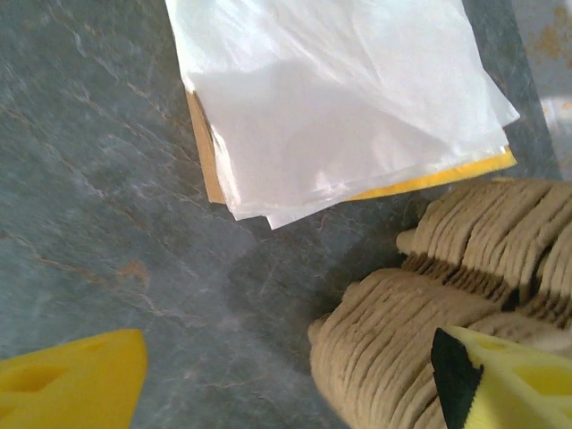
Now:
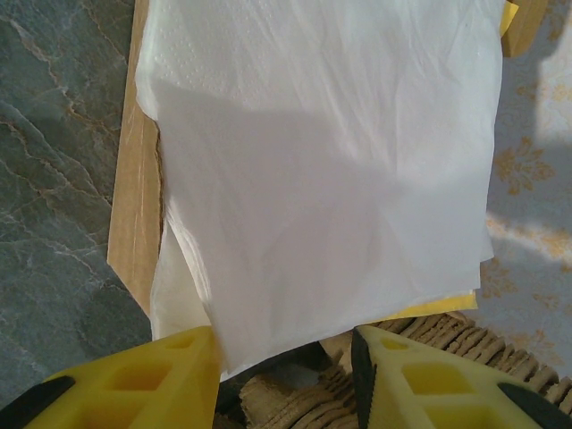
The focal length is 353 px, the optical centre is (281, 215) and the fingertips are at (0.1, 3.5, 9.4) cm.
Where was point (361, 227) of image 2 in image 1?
[358, 121]
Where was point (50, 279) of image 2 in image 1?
[182, 216]
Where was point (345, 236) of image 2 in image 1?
[345, 129]
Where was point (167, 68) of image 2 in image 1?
[193, 66]
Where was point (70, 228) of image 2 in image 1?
[183, 184]
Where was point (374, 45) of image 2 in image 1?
[317, 1]
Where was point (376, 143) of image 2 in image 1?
[350, 63]
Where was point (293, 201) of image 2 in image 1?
[295, 116]
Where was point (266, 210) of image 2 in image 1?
[276, 124]
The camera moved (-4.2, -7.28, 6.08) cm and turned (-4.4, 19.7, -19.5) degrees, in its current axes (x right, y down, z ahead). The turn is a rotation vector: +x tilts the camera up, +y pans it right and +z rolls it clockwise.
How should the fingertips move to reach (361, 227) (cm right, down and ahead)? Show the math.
Same point in image 1: (358, 121)
Lens distortion: small
Without the rotation = (358, 121) rotated by (4.4, -19.7, 19.5) degrees = (269, 106)
Shift in y = 106 - 227 = -121 px
Pixels from centre = 106 - 215 = -109 px
Depth = (focal length * move down - pixels from centre * move ahead) / shift = (353 * (-7.28) - (-109) * 6.08) / (-121) = (-2569.84 - (-662.72)) / (-121) = -1907.12 / (-121) = 15.8 cm
Right of the camera = (x - centre x) * depth / focal length = (361 - 281) * 15.8 / 353 = 3.6 cm
Down from the camera = (y - centre y) * depth / focal length = (227 - 215) * 15.8 / 353 = 0.5 cm
Offset = (right, down, depth) - fingertips = (3.6, 0.5, 15.8) - (0.1, 3.5, 9.4) = (3.5, -3.0, 6.4) cm
Would the fingertips close on that exact spot? no
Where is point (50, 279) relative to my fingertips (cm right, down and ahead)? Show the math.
Same point in image 1: (182, 216)
Lens distortion: small
Without the rotation = (182, 216) rotated by (4.4, -19.7, 19.5) degrees = (44, 124)
Shift in y = 124 - 279 = -155 px
Pixels from centre = 124 - 215 = -91 px
Depth = (focal length * move down - pixels from centre * move ahead) / shift = (353 * (-7.28) - (-91) * 6.08) / (-155) = (-2569.84 - (-553.28)) / (-155) = -2016.56 / (-155) = 13.0 cm
Right of the camera = (x - centre x) * depth / focal length = (50 - 281) * 13.0 / 353 = -8.5 cm
Down from the camera = (y - centre y) * depth / focal length = (279 - 215) * 13.0 / 353 = 2.4 cm
Offset = (right, down, depth) - fingertips = (-8.5, 2.4, 13.0) - (0.1, 3.5, 9.4) = (-8.6, -1.1, 3.6) cm
Would the fingertips close on that exact spot? no
